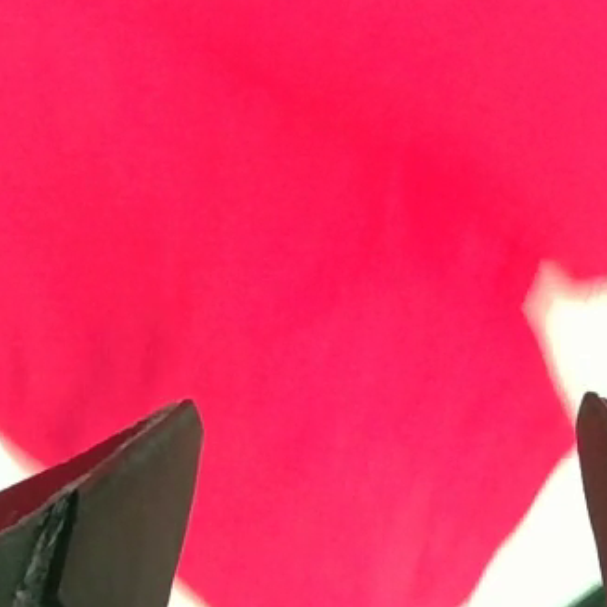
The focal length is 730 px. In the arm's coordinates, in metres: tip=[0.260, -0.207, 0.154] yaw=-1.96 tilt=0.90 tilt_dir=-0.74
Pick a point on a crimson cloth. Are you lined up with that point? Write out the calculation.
Crimson cloth: pixel (247, 147)
Going straight down, the gripper lands at: (241, 357)
Offset right in the image ~ 0.004 m
Offset up in the image ~ 0.080 m
Image right, in the arm's axes = (cos(yaw), sin(yaw)) = (cos(-1.96), sin(-1.96)) = (-0.379, -0.925)
Image up, in the arm's axes = (-sin(yaw), cos(yaw)) = (0.925, -0.379)
Move = offset right * image right + offset up * image up = 0.004 * (-0.379, -0.925) + 0.080 * (0.925, -0.379) = (0.072, -0.034) m
Goal = tip + move = (0.260, -0.207) + (0.072, -0.034) = (0.332, -0.241) m
Length of the move = sqrt(0.072**2 + (-0.034)**2) = 0.080 m
Lined up (within 0.02 m)? 0.080 >= 0.02, so no
